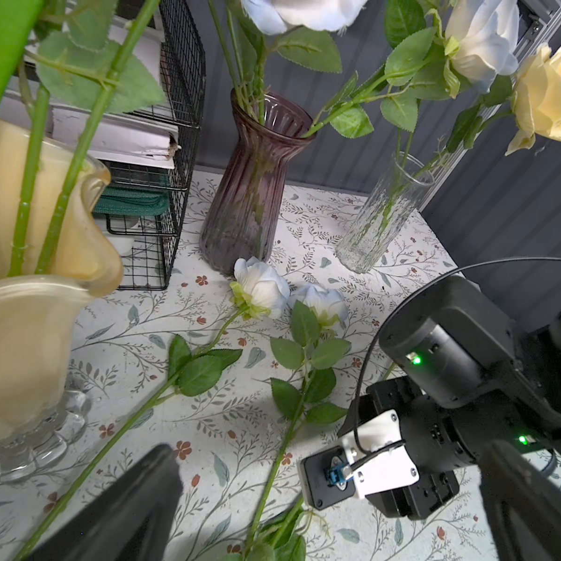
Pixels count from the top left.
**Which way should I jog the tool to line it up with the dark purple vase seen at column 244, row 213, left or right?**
left

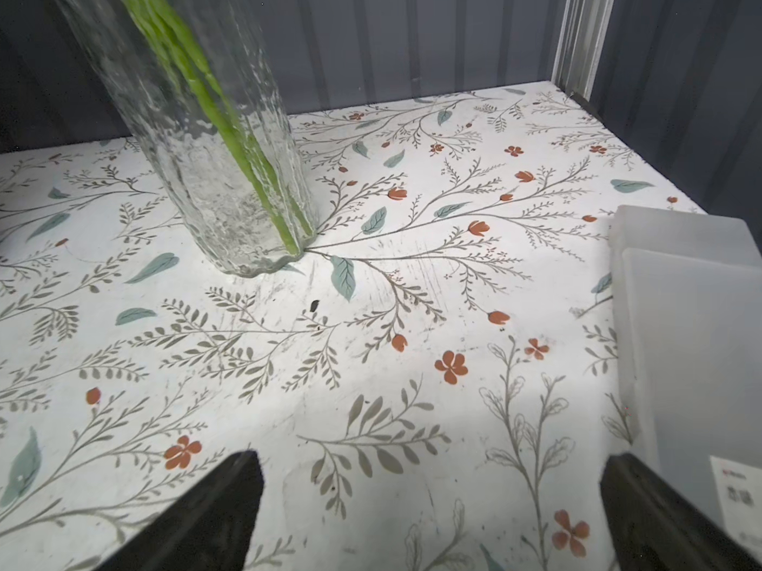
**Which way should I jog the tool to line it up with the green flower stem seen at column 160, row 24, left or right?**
left

